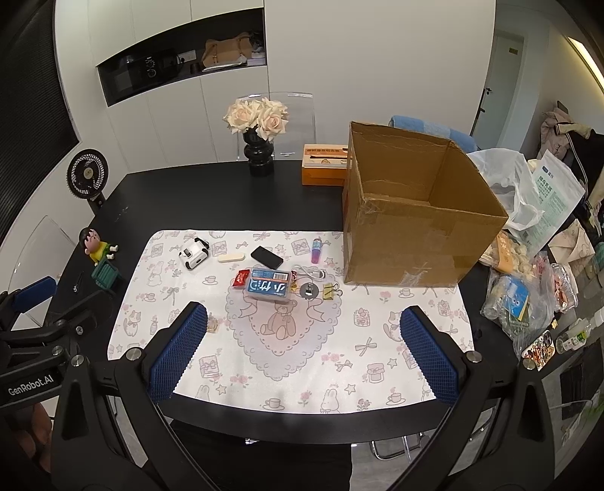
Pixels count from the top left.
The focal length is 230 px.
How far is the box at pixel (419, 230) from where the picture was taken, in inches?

In this image, the depth of the box at pixel (419, 230) is roughly 12.4 in.

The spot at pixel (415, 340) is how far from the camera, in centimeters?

From the lens, the spot at pixel (415, 340) is about 9.3 cm away.

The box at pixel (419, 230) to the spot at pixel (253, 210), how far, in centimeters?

Straight-line distance, the box at pixel (419, 230) to the spot at pixel (253, 210): 41.9 cm.

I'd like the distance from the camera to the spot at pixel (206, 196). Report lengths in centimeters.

In camera coordinates, the spot at pixel (206, 196) has a depth of 64.8 cm.

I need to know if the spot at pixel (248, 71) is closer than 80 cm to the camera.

No.

